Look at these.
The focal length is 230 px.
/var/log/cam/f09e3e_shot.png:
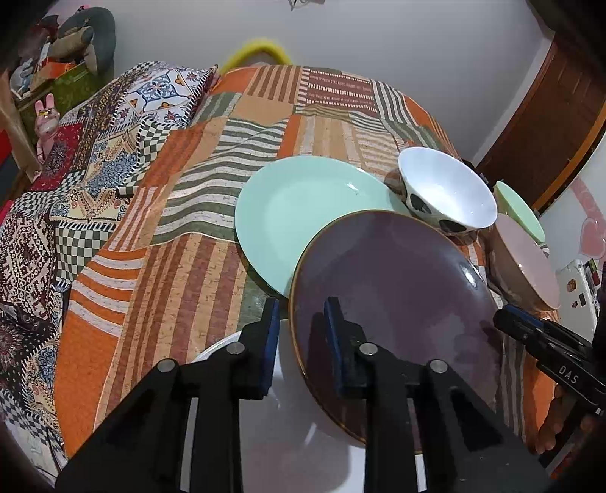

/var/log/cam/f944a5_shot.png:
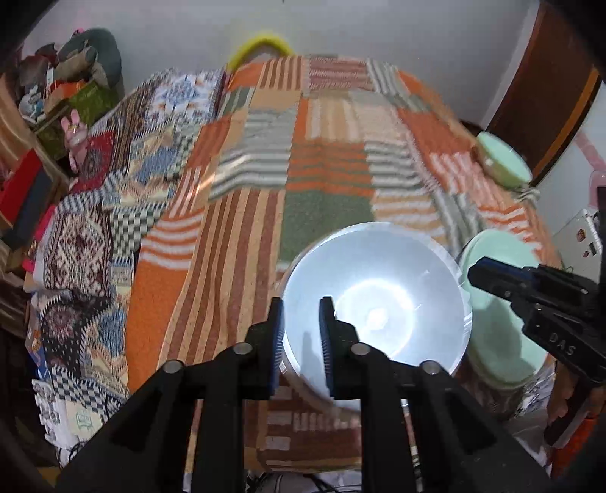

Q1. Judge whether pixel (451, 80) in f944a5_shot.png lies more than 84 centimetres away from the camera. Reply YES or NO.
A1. YES

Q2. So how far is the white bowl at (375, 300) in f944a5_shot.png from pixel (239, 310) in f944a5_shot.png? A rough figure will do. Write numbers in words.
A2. Twelve centimetres

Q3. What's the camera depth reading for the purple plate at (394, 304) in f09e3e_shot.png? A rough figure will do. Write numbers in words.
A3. Sixteen centimetres

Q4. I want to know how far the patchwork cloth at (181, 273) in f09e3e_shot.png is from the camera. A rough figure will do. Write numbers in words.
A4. Sixteen centimetres

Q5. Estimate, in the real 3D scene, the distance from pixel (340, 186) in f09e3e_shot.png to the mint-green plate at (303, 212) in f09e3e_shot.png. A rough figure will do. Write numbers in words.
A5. Six centimetres

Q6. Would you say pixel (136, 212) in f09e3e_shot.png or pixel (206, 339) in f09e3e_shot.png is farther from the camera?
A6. Pixel (136, 212) in f09e3e_shot.png

